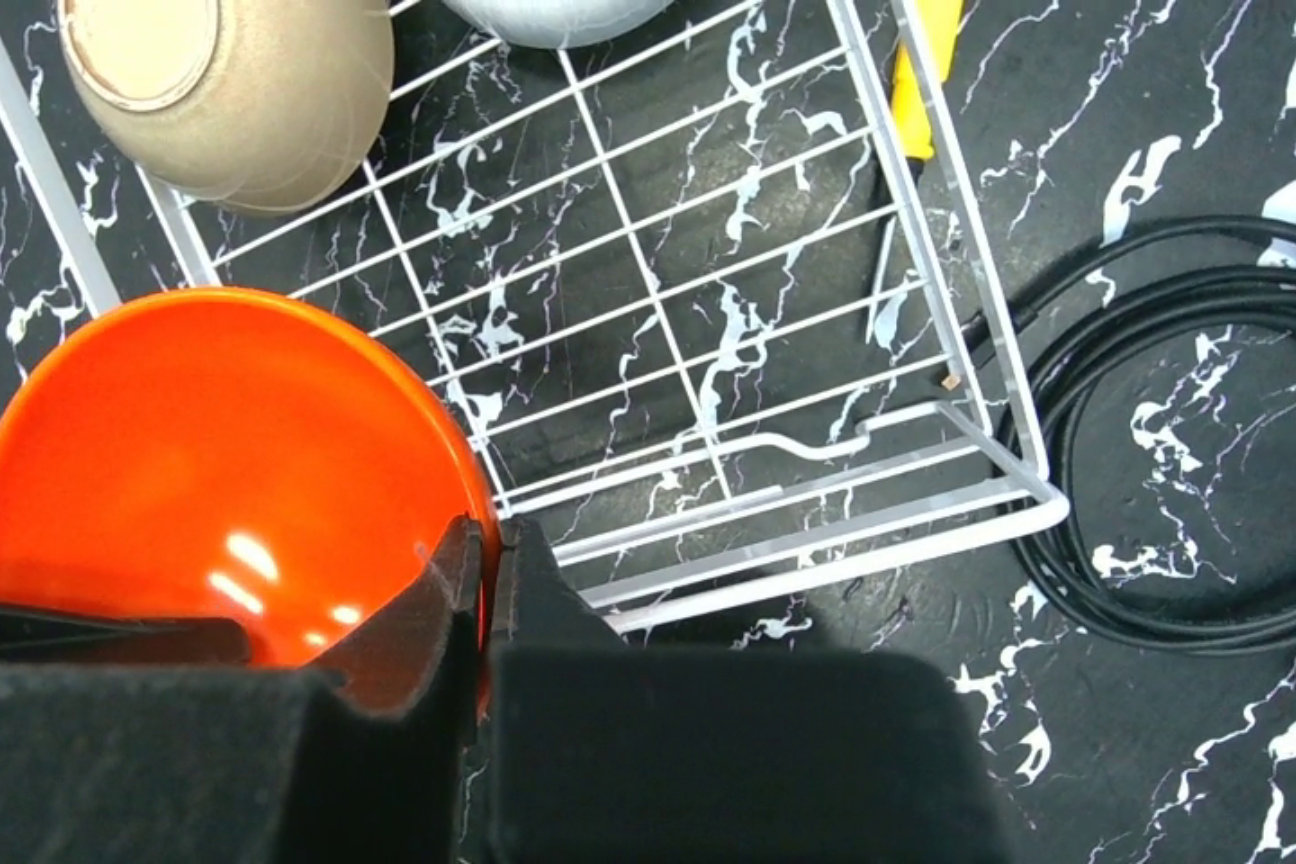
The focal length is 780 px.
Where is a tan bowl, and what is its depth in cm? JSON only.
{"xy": [231, 89], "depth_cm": 24.5}
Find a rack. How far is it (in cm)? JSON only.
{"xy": [719, 472], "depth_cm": 32.6}
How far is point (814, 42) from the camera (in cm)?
28.7
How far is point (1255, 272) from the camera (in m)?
0.26
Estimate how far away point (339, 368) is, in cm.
16.2
